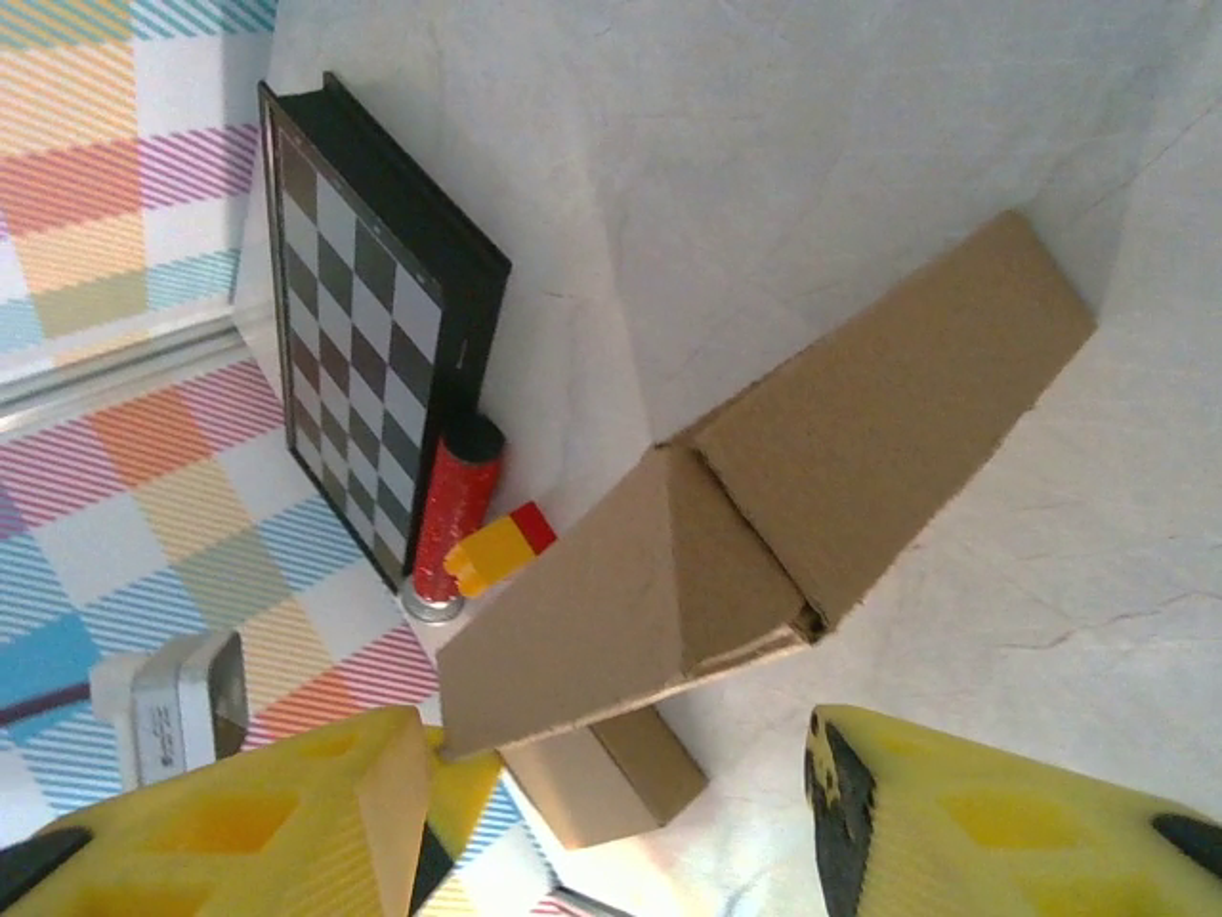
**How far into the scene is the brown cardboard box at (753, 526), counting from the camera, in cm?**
12.6

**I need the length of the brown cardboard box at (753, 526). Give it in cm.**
23.7

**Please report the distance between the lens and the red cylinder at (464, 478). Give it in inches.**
18.1

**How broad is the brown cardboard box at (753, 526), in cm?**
4.0

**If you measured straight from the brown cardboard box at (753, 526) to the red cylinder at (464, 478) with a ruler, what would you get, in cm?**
35.1

